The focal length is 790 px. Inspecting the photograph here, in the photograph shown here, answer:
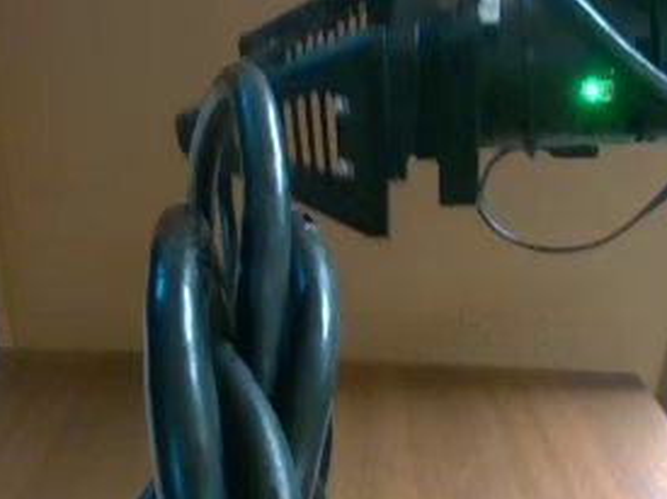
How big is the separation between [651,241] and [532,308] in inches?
5.84

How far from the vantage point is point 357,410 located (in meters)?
0.868

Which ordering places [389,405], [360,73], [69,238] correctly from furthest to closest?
[69,238] > [389,405] > [360,73]

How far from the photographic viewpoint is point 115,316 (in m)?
0.969

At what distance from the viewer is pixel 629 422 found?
0.871 m

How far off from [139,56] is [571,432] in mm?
616

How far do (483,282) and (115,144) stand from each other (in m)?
0.456

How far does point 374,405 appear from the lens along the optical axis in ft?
2.889

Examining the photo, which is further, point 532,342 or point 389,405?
point 532,342

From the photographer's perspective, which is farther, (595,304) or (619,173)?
(595,304)

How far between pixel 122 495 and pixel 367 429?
0.864 ft

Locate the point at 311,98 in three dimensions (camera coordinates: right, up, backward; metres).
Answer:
(-0.008, 0.052, -0.272)

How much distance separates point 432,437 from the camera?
82.8 cm

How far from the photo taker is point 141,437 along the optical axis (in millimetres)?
808

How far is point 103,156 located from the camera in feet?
2.956

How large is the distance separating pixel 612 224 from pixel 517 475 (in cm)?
30.9

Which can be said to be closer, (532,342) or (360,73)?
(360,73)

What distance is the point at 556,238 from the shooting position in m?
0.913

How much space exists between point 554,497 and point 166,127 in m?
0.560

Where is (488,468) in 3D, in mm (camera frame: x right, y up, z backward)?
(150, -215, -777)

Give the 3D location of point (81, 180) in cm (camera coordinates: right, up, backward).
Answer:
(-30.0, 8.2, -91.3)

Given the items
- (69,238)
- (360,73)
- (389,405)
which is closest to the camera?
(360,73)

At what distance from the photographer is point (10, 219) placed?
0.934m
